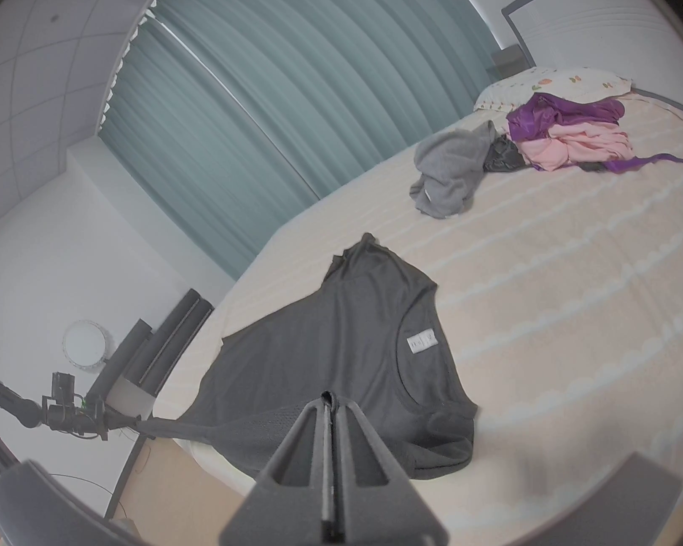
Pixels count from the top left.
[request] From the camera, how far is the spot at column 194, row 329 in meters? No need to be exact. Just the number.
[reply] 2.0
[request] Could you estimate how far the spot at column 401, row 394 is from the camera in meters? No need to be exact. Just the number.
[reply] 0.2
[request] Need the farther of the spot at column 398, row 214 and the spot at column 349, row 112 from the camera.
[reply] spot at column 349, row 112
